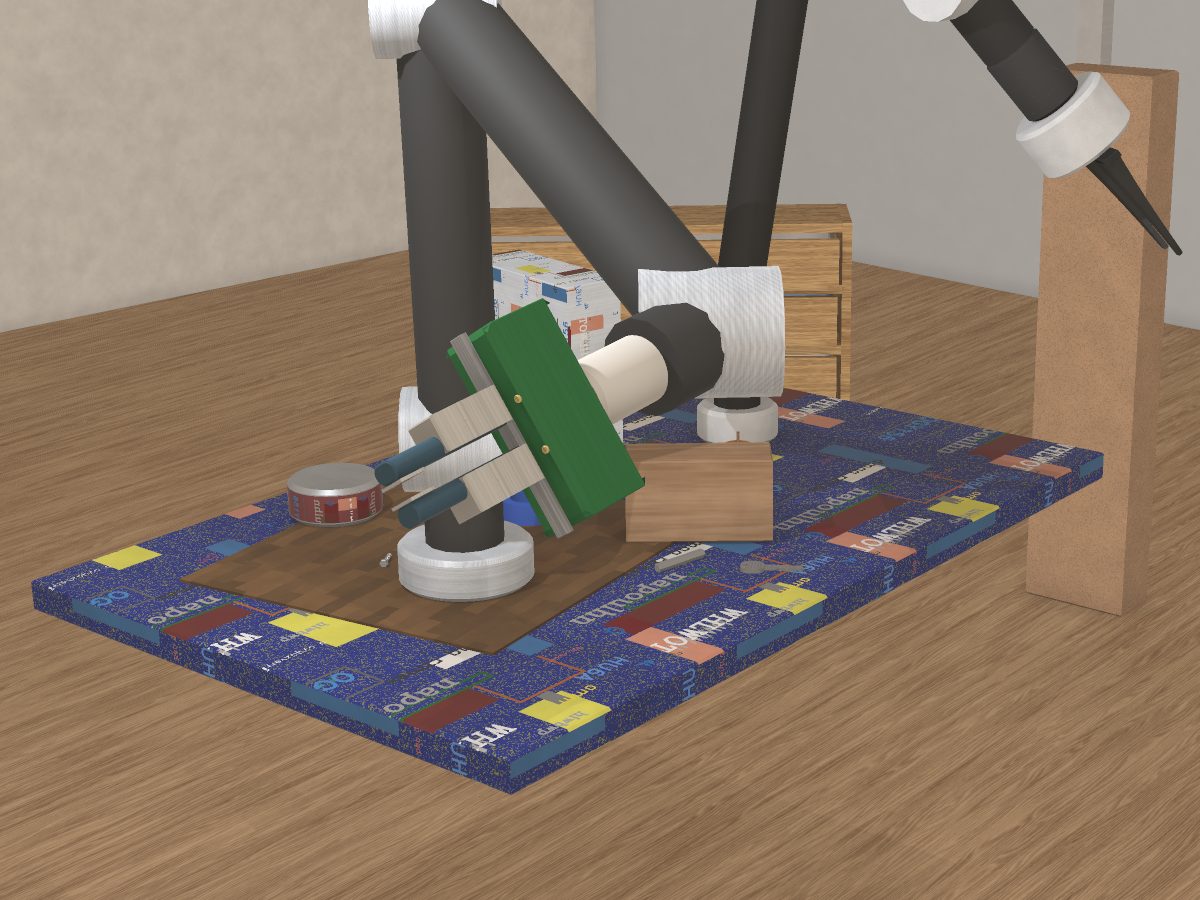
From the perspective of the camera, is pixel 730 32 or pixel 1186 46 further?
pixel 730 32

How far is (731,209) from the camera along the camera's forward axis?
2016 millimetres

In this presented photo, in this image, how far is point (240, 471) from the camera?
4190 millimetres

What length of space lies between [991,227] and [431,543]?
396.1 cm

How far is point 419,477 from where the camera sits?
66.28 inches

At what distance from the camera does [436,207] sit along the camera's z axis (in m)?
1.596

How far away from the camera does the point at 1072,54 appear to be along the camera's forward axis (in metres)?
5.152

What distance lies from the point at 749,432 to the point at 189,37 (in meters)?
3.763

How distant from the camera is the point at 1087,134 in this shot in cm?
165.9

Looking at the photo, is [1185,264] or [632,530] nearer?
[632,530]

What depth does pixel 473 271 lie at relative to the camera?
1.623 m

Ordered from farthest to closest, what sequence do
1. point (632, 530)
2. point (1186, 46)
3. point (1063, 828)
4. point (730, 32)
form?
point (730, 32)
point (1186, 46)
point (1063, 828)
point (632, 530)

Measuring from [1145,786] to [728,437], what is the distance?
3.513ft

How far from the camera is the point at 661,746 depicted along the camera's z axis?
297.2 cm

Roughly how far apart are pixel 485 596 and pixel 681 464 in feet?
0.712

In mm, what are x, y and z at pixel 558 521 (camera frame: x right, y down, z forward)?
(-25, 42, 1252)

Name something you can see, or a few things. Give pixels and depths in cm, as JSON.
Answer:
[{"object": "block", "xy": [701, 493], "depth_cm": 180.5}]

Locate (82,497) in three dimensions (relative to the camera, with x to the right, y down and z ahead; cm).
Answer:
(-99.6, 9.1, 406.0)
